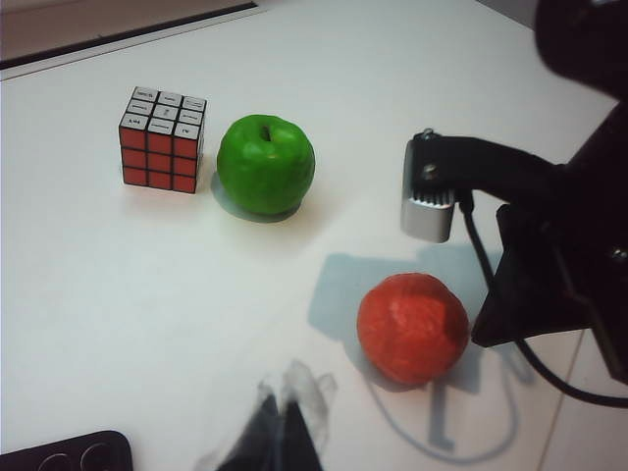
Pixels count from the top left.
I need to know if the spot at pixel column 180, row 291 is closer than 70 centimetres to the camera. Yes or no? Answer: yes
I want to know how far the spot at pixel column 221, row 337 is from the camera. Give it in cm. Answer: 30.3 centimetres
does the camera sit more than 80 centimetres from the spot at pixel column 29, row 112
Yes or no? Answer: no
